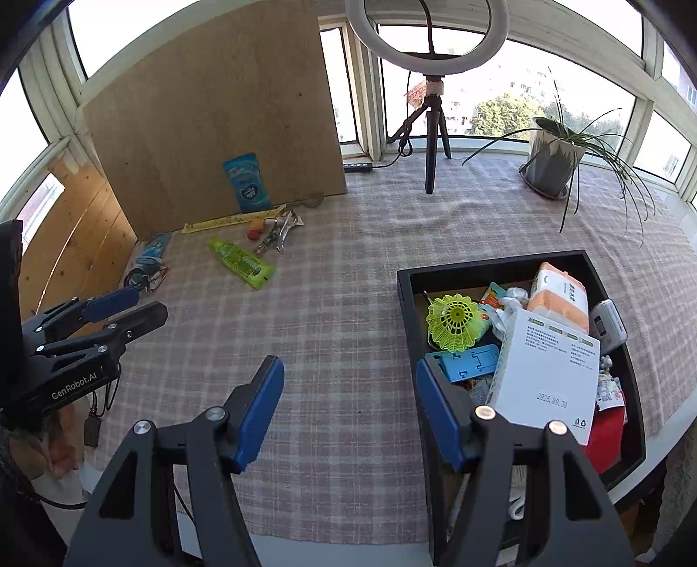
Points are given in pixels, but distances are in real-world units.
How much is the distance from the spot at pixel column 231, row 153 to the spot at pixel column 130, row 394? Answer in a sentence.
From the spot at pixel column 231, row 153 to the spot at pixel column 130, row 394 it is 46 centimeters.
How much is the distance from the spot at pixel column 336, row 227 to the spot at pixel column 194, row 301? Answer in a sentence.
From the spot at pixel column 336, row 227 to the spot at pixel column 194, row 301 it is 28 centimeters.
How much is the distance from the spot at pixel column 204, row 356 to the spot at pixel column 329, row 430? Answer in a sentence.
From the spot at pixel column 204, row 356 to the spot at pixel column 329, row 430 it is 21 centimeters.
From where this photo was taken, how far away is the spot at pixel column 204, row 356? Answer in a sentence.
Looking through the camera, the spot at pixel column 204, row 356 is about 35 centimeters away.
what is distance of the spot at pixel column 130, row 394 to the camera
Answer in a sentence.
The camera sees the spot at pixel column 130, row 394 at a depth of 32 centimeters.
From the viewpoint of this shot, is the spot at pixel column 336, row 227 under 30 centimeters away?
No.
